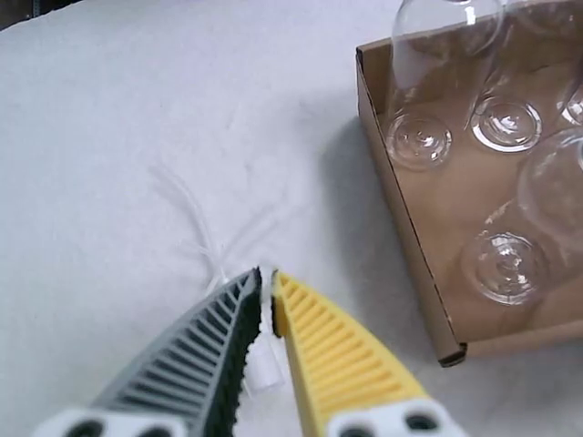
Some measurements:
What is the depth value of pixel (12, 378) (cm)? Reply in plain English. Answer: In camera coordinates, pixel (12, 378) has a depth of 22.6 centimeters.
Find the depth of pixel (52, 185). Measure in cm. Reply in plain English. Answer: The camera is separated from pixel (52, 185) by 28.0 centimeters.
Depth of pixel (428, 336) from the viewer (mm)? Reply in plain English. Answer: From the viewpoint of this photo, pixel (428, 336) is 203 millimeters away.
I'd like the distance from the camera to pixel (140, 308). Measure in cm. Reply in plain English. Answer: The distance between the lens and pixel (140, 308) is 23.2 centimeters.
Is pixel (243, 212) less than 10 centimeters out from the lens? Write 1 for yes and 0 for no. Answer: 0
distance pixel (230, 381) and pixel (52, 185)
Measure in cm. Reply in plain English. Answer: The distance of pixel (230, 381) from pixel (52, 185) is about 24.4 centimeters.
